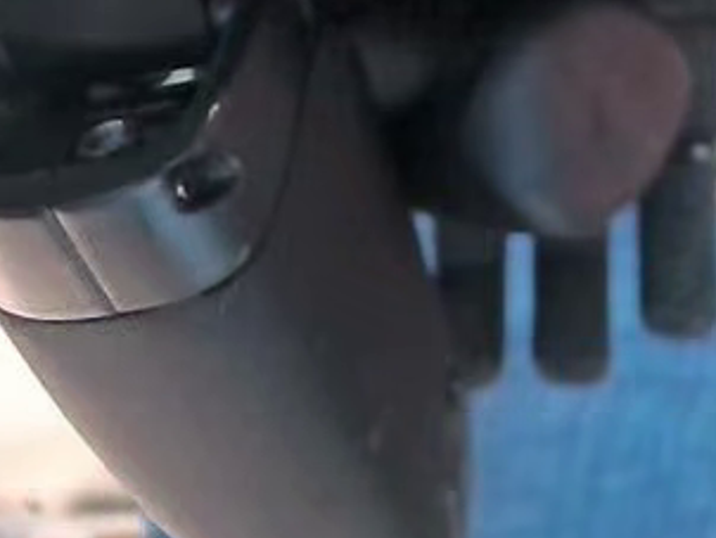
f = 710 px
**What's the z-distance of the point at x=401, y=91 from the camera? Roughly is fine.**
Maybe 0.08m.

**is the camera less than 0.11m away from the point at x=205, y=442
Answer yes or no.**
Yes

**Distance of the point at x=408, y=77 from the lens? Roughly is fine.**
The point at x=408, y=77 sits about 0.08m away.

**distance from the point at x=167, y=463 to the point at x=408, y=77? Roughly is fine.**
I'd say 0.05m.

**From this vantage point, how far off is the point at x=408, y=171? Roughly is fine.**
0.08m.

